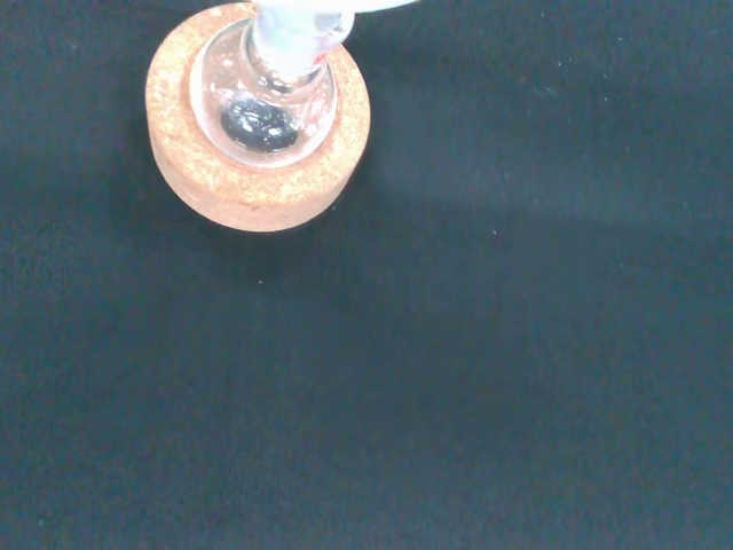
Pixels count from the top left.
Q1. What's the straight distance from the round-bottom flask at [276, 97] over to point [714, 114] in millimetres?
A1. Approx. 221 millimeters.

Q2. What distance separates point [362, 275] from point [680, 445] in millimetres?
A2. Approx. 148 millimeters.

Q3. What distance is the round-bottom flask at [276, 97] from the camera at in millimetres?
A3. Approx. 231 millimeters.

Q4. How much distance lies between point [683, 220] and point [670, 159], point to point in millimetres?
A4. Approx. 29 millimeters.

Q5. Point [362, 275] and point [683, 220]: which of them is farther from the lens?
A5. Point [683, 220].

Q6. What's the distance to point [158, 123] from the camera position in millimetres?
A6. Approx. 233 millimeters.

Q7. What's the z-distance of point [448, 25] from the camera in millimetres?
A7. Approx. 309 millimeters.

